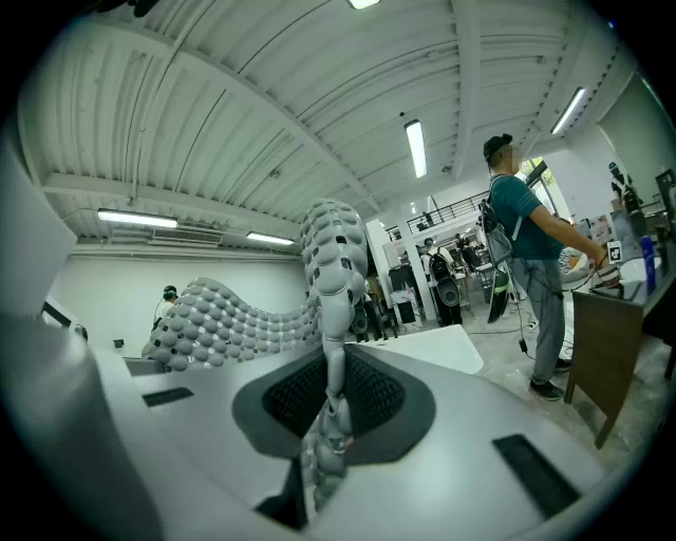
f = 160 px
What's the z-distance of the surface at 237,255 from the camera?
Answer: Around 321.2 cm.
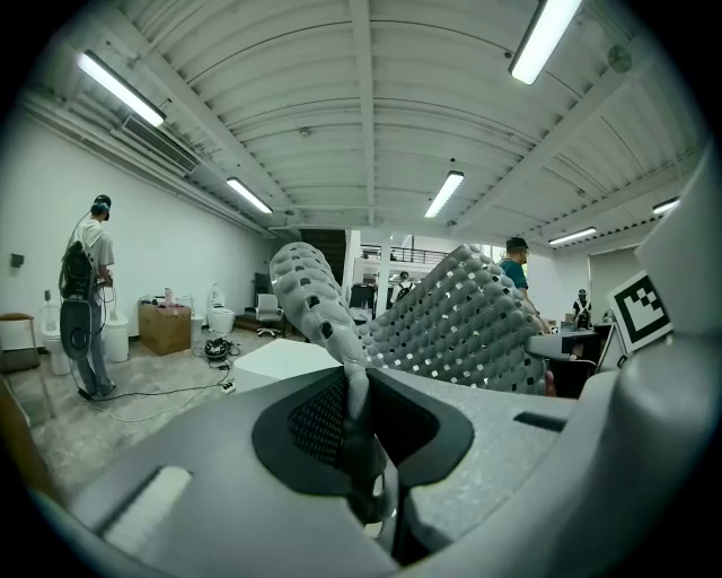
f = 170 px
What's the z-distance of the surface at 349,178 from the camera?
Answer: Around 240.4 cm.
